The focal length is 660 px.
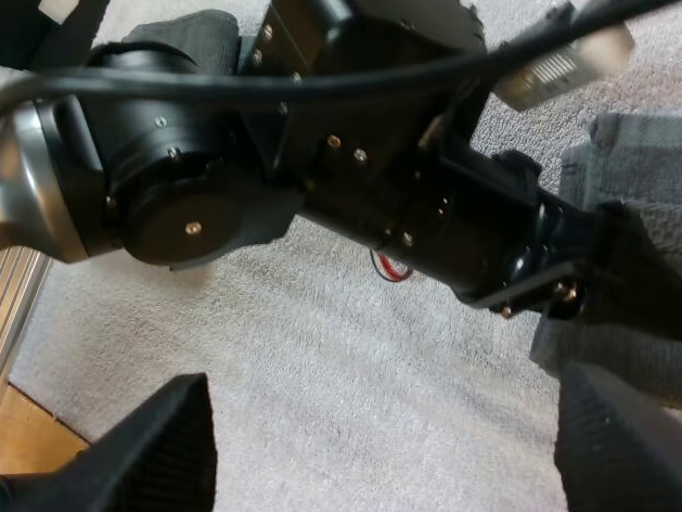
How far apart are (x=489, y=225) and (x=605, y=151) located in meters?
0.182

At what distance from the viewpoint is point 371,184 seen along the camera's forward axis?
231 mm

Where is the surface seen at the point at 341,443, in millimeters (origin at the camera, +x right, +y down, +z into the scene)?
(0, 126, 442)

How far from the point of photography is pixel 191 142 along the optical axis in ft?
0.668

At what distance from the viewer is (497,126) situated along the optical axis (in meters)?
0.440

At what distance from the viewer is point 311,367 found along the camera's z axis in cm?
46.9

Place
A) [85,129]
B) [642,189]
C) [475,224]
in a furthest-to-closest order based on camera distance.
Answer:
[642,189], [475,224], [85,129]

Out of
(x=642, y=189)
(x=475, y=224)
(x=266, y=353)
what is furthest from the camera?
(x=266, y=353)

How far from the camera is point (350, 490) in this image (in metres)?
0.430

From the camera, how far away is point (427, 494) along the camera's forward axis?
404mm

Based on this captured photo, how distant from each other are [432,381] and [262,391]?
133 millimetres

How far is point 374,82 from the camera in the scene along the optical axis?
7.56 inches

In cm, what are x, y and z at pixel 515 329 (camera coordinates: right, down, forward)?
(10.6, 4.4, 40.0)

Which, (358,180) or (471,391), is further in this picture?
(471,391)

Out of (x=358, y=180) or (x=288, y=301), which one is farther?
(x=288, y=301)

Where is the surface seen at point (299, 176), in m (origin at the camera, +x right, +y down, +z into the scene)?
(-0.014, -0.027, 0.225)

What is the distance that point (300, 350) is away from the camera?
47.6 centimetres

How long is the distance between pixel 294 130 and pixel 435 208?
67mm

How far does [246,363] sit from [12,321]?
0.271 meters

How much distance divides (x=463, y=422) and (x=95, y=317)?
346 millimetres

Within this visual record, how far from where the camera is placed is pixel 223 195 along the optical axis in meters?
0.215

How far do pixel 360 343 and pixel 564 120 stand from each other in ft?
0.643

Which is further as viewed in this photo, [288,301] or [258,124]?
[288,301]
